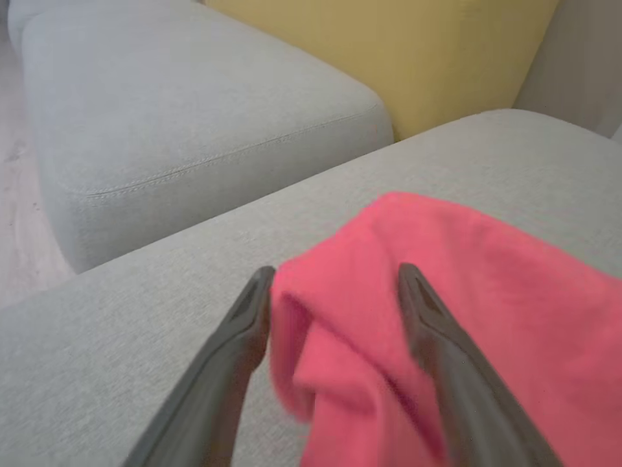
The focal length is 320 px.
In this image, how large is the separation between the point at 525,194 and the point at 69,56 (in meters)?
0.882

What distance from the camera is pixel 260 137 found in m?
0.488

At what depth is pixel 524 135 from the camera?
423 mm

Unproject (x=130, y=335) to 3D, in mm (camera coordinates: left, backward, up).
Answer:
(118, -211, -67)

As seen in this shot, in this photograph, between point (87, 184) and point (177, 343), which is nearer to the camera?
point (177, 343)

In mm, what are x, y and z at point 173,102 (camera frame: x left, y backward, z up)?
(212, -514, 204)

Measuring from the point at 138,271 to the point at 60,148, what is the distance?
1.042ft

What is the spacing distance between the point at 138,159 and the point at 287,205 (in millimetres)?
239

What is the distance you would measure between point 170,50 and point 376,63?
1.418ft

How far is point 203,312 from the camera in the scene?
22.0cm

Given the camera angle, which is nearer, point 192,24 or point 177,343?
point 177,343

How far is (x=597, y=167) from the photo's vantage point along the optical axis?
36.4cm

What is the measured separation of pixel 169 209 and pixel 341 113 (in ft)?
1.053

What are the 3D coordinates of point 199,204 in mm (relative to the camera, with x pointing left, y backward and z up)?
(154, -454, 40)

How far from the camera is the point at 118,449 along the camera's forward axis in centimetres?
16.0

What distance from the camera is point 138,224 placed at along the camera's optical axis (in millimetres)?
423

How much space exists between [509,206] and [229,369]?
31.5 centimetres

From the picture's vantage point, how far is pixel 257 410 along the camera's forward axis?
0.559 ft

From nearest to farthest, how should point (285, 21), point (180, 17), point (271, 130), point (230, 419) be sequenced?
1. point (230, 419)
2. point (271, 130)
3. point (285, 21)
4. point (180, 17)

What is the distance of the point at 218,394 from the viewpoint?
64 millimetres

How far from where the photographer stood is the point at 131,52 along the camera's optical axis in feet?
2.244

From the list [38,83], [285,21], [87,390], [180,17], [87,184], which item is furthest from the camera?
[180,17]
